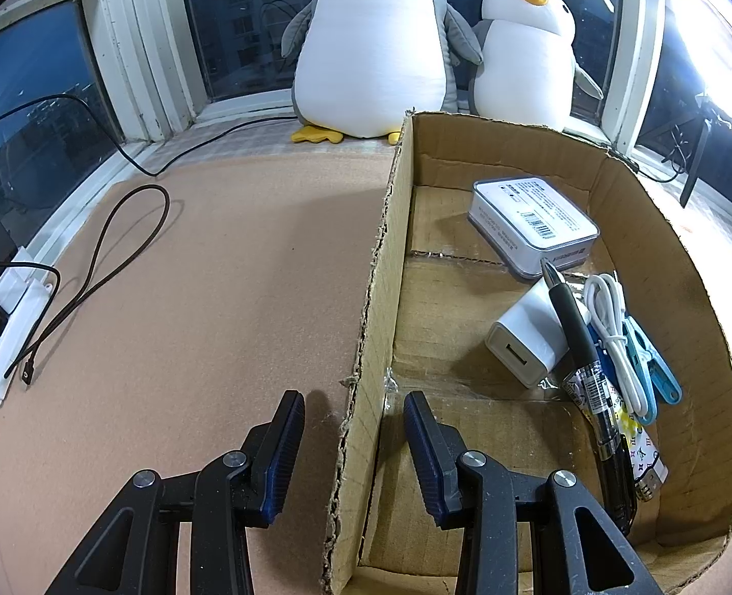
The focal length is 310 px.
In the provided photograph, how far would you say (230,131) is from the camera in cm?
36.0

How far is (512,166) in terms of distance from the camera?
209 mm

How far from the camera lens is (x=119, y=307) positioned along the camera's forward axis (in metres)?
0.178

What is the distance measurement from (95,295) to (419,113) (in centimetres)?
28.7

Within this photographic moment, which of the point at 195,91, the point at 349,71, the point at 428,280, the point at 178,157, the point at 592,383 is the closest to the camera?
the point at 592,383

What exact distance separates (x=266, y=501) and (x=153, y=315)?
162 millimetres

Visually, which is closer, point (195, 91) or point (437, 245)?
point (437, 245)

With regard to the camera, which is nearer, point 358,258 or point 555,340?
point 555,340

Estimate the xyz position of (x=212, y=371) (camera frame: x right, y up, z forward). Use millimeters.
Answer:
(-81, -38, 148)

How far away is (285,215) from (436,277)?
0.120 metres

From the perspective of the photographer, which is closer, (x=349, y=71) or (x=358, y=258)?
(x=358, y=258)

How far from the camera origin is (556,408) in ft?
0.401

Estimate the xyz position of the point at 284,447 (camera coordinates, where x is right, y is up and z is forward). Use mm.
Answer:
(-24, -44, 84)

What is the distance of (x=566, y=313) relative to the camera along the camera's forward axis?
0.119 meters

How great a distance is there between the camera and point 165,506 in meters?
0.056

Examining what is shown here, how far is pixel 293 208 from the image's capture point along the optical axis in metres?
0.229

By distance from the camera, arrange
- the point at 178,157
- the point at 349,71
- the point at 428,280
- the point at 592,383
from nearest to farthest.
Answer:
1. the point at 592,383
2. the point at 428,280
3. the point at 349,71
4. the point at 178,157

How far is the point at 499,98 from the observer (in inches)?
10.64

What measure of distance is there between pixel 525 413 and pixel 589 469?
0.045 meters

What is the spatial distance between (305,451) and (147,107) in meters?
0.522

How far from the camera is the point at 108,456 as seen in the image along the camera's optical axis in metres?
0.114

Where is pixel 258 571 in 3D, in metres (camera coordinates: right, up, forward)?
(-0.044, -0.114, 0.088)
